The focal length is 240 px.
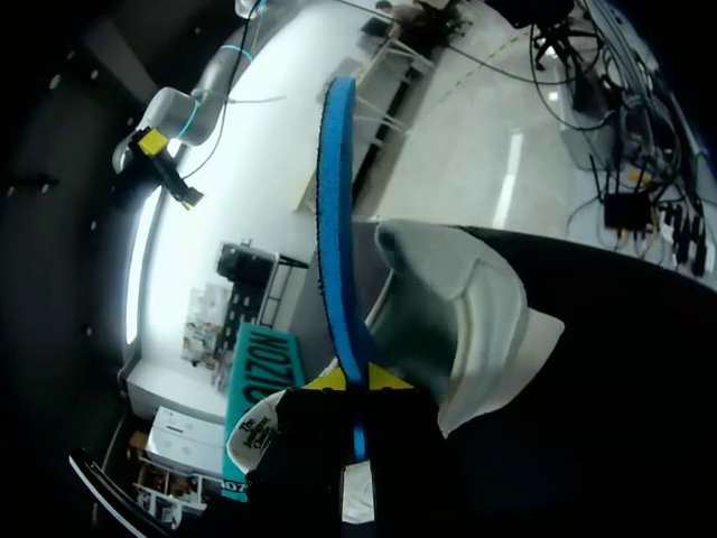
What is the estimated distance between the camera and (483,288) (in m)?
0.112

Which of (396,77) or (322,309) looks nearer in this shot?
(322,309)

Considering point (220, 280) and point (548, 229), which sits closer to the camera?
point (548, 229)

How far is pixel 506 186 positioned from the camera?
3.328 ft

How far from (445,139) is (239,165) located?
231.4 cm

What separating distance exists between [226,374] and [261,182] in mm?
2596

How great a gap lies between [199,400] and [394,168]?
3.892m

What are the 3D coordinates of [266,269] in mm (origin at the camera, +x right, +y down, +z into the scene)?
(-1015, -60, 2434)

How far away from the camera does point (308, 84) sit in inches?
94.01

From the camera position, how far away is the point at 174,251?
233.3cm

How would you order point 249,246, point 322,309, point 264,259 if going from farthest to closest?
point 249,246 > point 264,259 > point 322,309

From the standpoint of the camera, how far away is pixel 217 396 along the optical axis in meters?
2.668

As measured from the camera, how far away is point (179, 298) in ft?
8.093

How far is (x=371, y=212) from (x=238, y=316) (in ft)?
6.261

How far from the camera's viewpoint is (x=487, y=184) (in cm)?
115.2

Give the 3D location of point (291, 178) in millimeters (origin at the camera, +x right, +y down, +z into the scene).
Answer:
(-825, -1172, 2634)

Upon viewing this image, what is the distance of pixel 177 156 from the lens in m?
2.086
